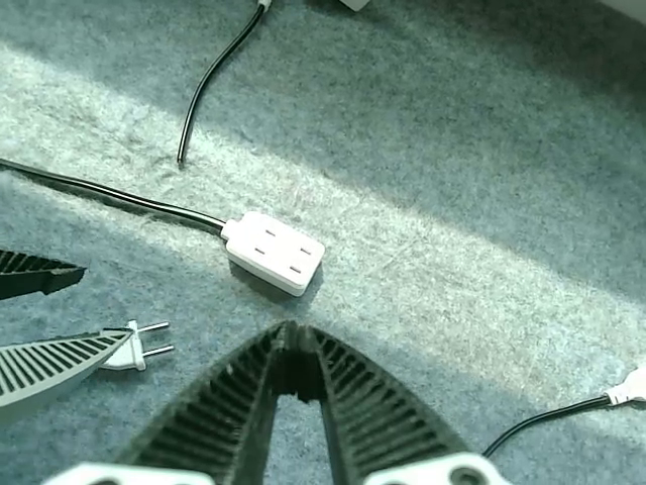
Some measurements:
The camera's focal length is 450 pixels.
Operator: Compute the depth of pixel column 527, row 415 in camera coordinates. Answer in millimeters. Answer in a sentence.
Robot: The distance from the camera to pixel column 527, row 415 is 268 millimeters.
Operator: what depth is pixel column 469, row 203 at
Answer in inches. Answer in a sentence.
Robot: Looking through the camera, pixel column 469, row 203 is about 11.9 inches away.
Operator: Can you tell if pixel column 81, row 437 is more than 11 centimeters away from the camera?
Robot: yes
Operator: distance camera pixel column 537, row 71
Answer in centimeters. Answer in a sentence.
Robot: The z-distance from the camera to pixel column 537, row 71 is 35.0 centimeters.
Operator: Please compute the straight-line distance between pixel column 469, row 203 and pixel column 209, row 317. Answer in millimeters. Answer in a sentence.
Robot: The vector from pixel column 469, row 203 to pixel column 209, row 317 has a length of 180 millimeters.
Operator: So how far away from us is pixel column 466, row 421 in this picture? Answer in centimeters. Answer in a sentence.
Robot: The camera sees pixel column 466, row 421 at a depth of 25.9 centimeters.
